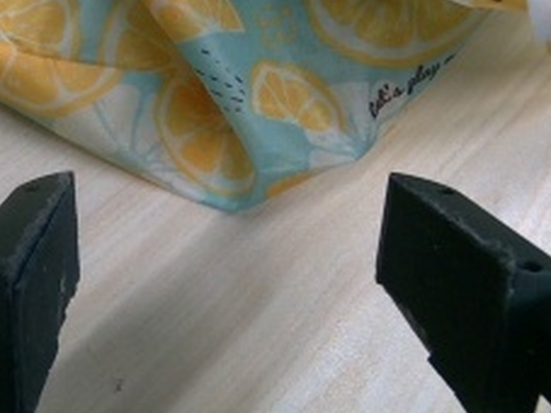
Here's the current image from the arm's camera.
foreground pick, pixel (418,163) vs pixel (268,61):
pixel (268,61)
range to pixel (1,132):
12.9 centimetres
extra depth of pixel (467,110) over pixel (375,382):
3.6 centimetres
camera range to pixel (297,312):
14.3 centimetres
pixel (207,18) z distance from camera:
12.3 centimetres
